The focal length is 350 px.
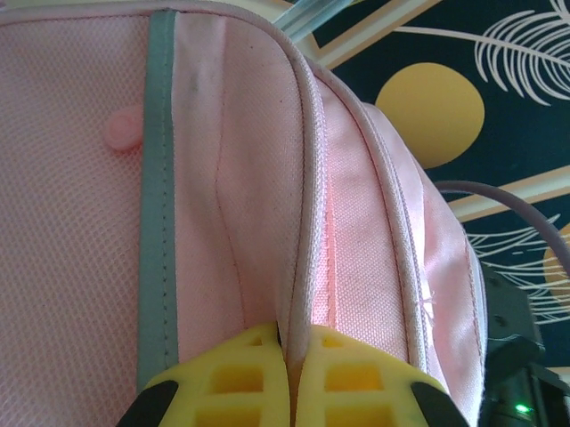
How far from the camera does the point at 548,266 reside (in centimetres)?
58.2

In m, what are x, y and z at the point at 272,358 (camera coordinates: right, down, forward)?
(-0.002, 0.029, 0.072)

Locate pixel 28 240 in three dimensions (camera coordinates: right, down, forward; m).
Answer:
(-0.076, 0.008, 0.105)

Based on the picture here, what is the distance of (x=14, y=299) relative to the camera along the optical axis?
100 mm

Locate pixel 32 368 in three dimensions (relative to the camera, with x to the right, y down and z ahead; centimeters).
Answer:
(-6.9, 4.2, 9.5)

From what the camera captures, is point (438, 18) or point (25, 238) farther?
point (438, 18)

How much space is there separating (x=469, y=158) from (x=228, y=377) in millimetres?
625

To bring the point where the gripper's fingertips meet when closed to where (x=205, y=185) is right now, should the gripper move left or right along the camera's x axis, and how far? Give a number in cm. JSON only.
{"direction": "left", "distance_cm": 2.6}

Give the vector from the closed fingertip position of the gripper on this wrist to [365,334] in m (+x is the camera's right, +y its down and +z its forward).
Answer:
(0.022, 0.000, 0.007)

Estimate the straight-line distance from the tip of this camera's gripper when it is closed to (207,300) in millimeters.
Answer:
27

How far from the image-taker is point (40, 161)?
0.111m

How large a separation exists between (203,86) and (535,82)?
0.583 meters

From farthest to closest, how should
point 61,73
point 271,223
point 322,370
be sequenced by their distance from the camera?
point 61,73 → point 271,223 → point 322,370

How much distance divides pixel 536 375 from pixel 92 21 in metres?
0.327

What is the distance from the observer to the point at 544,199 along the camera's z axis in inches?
21.87

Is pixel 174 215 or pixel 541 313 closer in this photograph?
pixel 174 215

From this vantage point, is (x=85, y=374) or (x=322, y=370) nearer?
(x=322, y=370)

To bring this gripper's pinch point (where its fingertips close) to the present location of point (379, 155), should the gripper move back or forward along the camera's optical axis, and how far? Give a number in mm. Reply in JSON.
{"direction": "forward", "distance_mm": 21}

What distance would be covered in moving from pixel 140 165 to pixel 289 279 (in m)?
0.064

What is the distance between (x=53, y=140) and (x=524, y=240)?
67.8 centimetres

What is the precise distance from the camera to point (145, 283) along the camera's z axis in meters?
0.099

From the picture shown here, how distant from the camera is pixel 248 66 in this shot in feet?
0.377

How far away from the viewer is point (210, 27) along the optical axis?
4.87 inches

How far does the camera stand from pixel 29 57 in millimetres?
118

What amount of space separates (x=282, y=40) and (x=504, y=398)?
0.252 metres

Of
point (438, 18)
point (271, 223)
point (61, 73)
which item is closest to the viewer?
point (271, 223)

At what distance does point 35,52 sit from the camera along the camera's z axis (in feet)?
0.390
